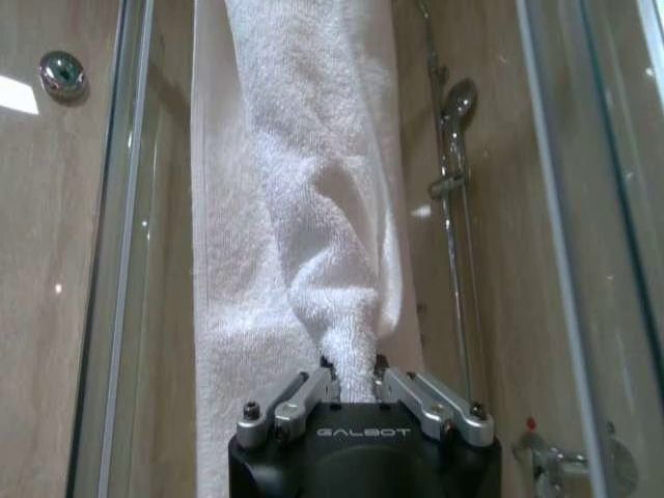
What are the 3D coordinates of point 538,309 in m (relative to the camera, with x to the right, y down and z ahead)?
(0.464, 0.095, 0.777)

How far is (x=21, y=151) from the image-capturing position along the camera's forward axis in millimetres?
776

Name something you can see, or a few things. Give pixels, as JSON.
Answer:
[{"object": "towel", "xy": [296, 187]}]

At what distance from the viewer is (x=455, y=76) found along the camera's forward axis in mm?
1004

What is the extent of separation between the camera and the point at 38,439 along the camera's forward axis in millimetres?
710

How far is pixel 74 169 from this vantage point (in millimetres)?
820

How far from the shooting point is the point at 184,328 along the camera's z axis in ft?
2.880

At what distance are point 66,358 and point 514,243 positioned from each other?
3.487ft

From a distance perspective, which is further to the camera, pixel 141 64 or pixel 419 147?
pixel 419 147

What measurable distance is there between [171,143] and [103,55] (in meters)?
0.234

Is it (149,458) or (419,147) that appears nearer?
(149,458)

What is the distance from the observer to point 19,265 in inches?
29.25

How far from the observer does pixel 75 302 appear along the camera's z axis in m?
0.775

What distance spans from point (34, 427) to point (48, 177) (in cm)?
42.2

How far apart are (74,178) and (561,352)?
1.172m

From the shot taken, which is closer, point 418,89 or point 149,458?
point 149,458

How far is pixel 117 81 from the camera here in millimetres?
507

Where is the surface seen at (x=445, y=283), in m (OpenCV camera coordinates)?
(0.317, 0.063, 0.990)
